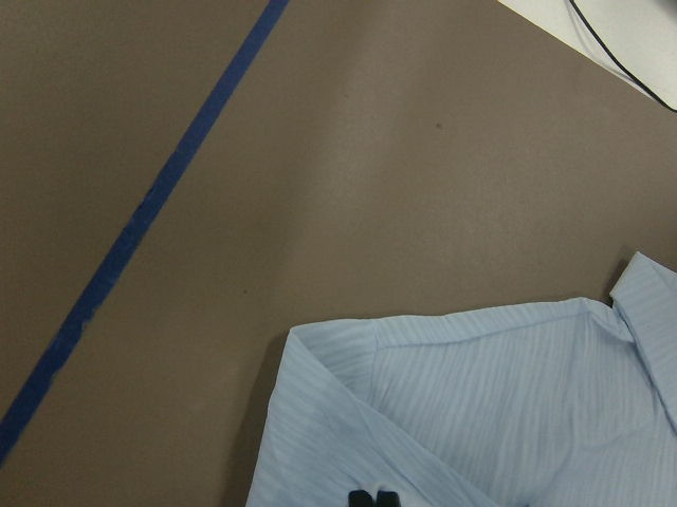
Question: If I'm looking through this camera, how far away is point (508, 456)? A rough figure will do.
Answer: 27 centimeters.

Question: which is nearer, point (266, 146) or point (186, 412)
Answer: Point (186, 412).

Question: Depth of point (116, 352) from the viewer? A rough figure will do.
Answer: 23 centimeters.

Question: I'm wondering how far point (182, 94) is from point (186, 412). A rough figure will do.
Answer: 16 centimeters.

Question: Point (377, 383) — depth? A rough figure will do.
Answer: 25 centimeters.

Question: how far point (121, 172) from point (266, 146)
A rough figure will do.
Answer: 8 centimeters.

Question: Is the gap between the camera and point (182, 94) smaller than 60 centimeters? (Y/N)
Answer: Y.

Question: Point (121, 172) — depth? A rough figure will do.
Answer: 25 centimeters.

